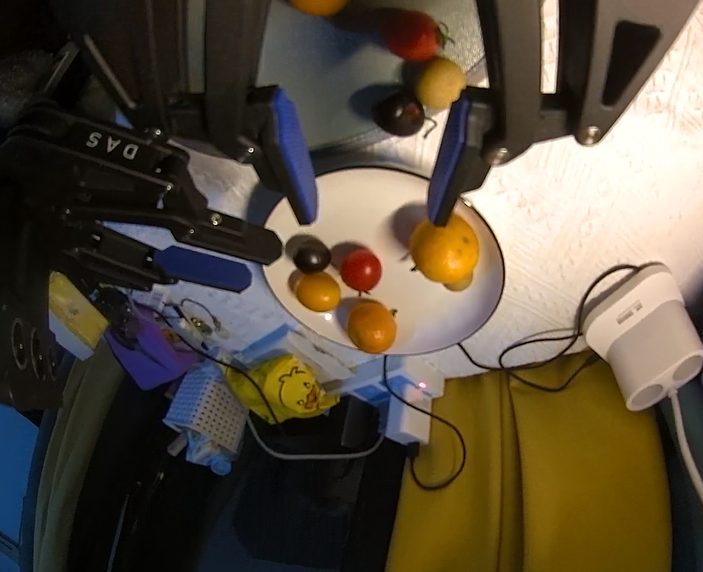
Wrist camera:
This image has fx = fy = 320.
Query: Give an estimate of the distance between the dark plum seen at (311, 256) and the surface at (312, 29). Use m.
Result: 0.151 meters
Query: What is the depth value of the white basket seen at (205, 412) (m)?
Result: 0.389 meters
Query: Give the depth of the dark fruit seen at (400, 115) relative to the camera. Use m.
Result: 0.140 meters
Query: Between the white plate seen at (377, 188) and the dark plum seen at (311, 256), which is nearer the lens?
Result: The white plate
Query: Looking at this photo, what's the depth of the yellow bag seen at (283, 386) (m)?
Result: 0.327 meters
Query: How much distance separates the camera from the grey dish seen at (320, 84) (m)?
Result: 0.156 meters
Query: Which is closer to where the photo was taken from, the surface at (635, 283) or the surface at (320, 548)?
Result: The surface at (635, 283)
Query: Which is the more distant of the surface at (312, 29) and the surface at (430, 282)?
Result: The surface at (430, 282)
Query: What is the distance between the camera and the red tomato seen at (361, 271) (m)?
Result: 0.216 meters
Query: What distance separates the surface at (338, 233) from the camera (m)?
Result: 0.229 meters
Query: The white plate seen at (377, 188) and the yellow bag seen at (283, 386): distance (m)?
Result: 0.232 meters
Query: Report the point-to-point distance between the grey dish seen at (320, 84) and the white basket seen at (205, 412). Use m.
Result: 0.416 meters
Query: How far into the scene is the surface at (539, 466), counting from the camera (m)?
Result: 0.208 meters
